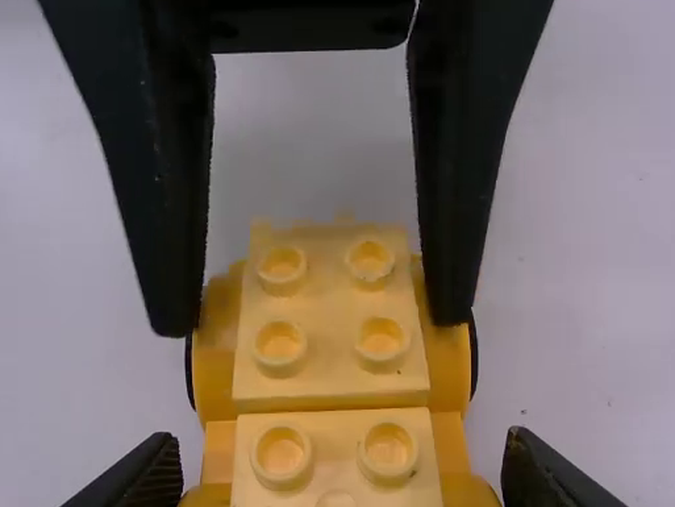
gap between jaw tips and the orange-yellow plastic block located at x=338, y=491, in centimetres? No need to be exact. about 2 cm
